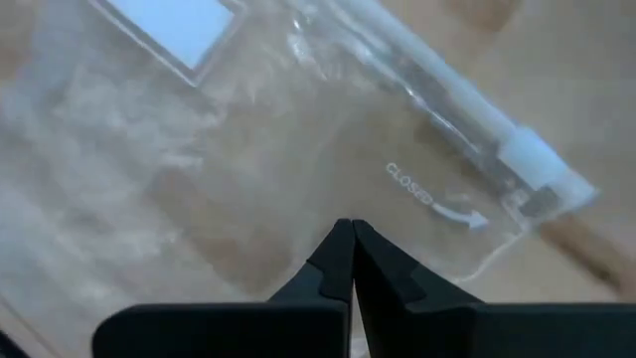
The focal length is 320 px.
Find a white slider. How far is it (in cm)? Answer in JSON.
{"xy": [533, 163], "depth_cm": 8.8}
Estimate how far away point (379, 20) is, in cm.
9.0
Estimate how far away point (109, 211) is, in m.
0.137
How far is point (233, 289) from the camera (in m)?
0.129
